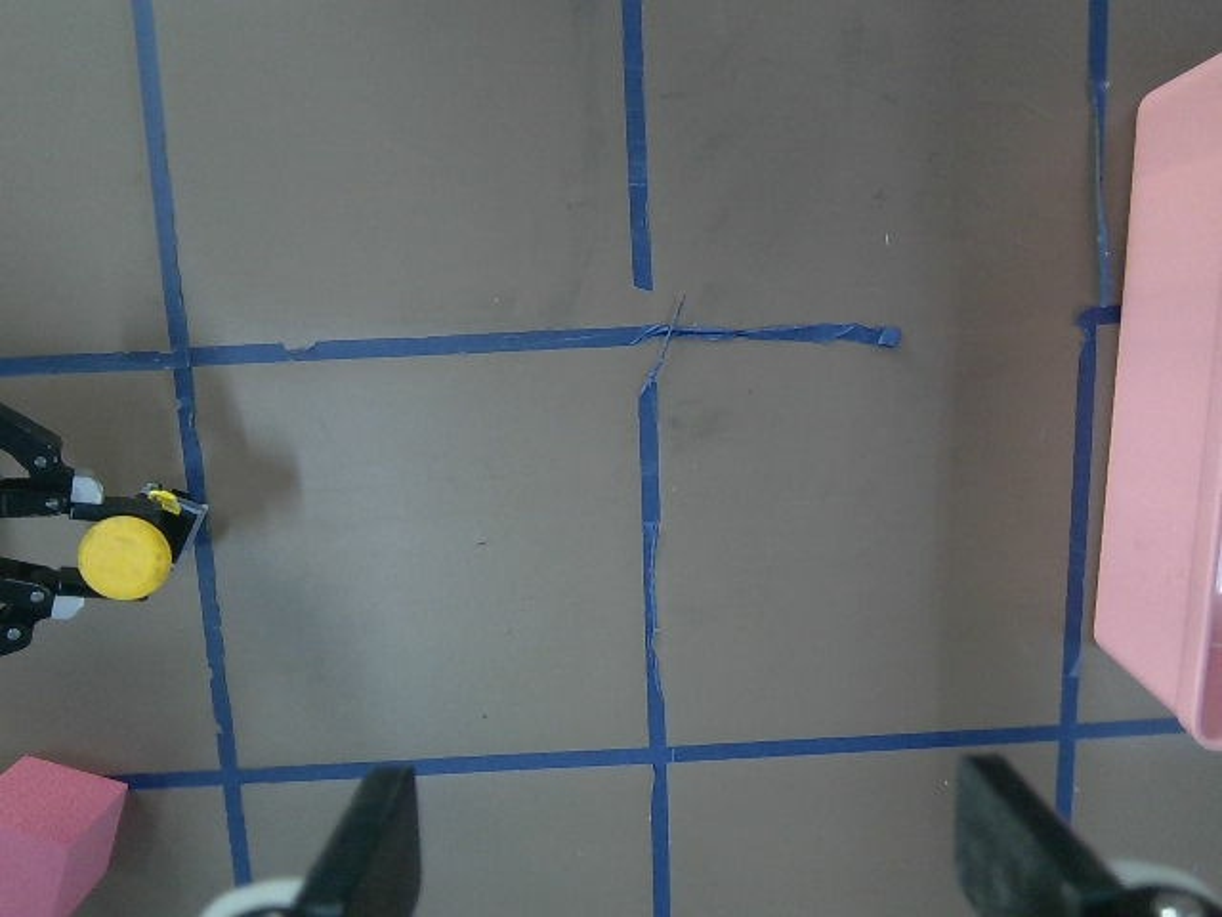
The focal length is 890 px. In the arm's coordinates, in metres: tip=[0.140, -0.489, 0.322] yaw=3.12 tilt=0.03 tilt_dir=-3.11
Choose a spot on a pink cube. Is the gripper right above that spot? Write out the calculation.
Pink cube: pixel (58, 810)
Going straight down, the gripper lands at: (624, 507)
Error right in the image: about -0.303 m
Error up in the image: about -0.151 m
Image right, in the arm's axes = (cos(yaw), sin(yaw)) = (cos(3.12), sin(3.12)) = (-1.000, 0.022)
Image up, in the arm's axes = (-sin(yaw), cos(yaw)) = (-0.022, -1.000)
Move = error right * image right + error up * image up = -0.303 * (-1.000, 0.022) + (-0.151) * (-0.022, -1.000) = (0.306, 0.144) m
New position = tip + move = (0.140, -0.489) + (0.306, 0.144) = (0.446, -0.345) m
Length of the move = sqrt(0.306^2 + 0.144^2) = 0.338 m
Lined up (within 0.02 m)? 0.338 >= 0.02, so no
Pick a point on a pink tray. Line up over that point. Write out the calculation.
Pink tray: pixel (1159, 574)
Going straight down, the gripper lands at: (624, 507)
Error right in the image: about 0.259 m
Error up in the image: about -0.030 m
Image right, in the arm's axes = (cos(yaw), sin(yaw)) = (cos(3.12), sin(3.12)) = (-1.000, 0.022)
Image up, in the arm's axes = (-sin(yaw), cos(yaw)) = (-0.022, -1.000)
Move = error right * image right + error up * image up = 0.259 * (-1.000, 0.022) + (-0.030) * (-0.022, -1.000) = (-0.258, 0.036) m
New position = tip + move = (0.140, -0.489) + (-0.258, 0.036) = (-0.118, -0.453) m
Length of the move = sqrt((-0.258)^2 + 0.036^2) = 0.260 m
Lined up to begin with (within 0.02 m)? 0.260 >= 0.02, so no
